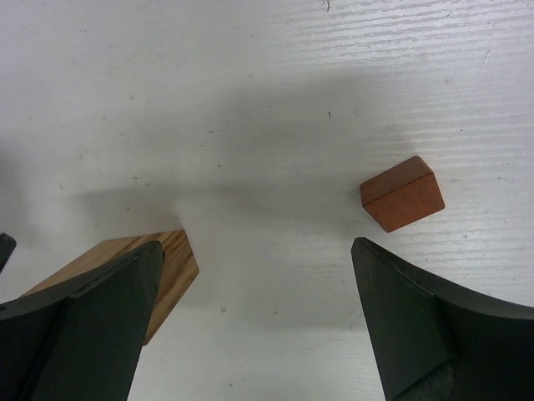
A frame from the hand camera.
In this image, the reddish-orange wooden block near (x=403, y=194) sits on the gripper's right.
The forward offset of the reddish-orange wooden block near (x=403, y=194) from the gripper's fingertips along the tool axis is 0.2 inches.
